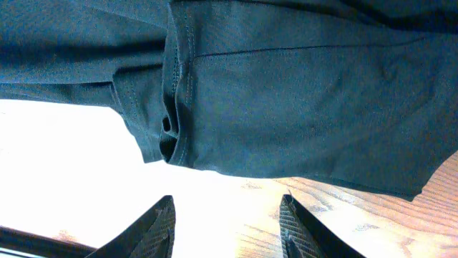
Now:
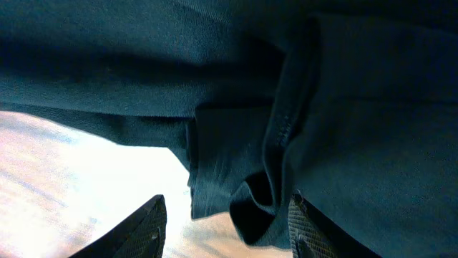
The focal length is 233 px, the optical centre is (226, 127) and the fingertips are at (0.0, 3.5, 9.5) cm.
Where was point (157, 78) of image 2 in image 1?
[86, 57]
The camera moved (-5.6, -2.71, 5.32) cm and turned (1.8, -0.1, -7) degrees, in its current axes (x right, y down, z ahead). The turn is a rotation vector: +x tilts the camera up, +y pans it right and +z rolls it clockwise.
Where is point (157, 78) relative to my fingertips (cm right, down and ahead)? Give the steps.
Match in image 1: (86, 57)
Lens distortion: small
Without the rotation = (86, 57) rotated by (-1.8, 0.1, 7) degrees = (97, 49)
Shift in x = 97 - 157 = -60 px
Pixels from centre = 97 - 226 = -129 px
Depth = (focal length * move right - pixels from centre * move ahead) / shift = (233 * (-5.6) - (-129) * 5.32) / (-60) = (-1304.8 - (-686.28)) / (-60) = -618.52 / (-60) = 10.3 cm
Right of the camera = (x - centre x) * depth / focal length = (157 - 226) * 10.3 / 233 = -3.1 cm
Down from the camera = (y - centre y) * depth / focal length = (78 - 127) * 10.3 / 233 = -2.2 cm
Offset = (right, down, depth) - fingertips = (-3.1, -2.2, 10.3) - (0.0, 3.5, 9.5) = (-3.1, -5.7, 0.8) cm
If I closed now, would that point be between the fingertips? no
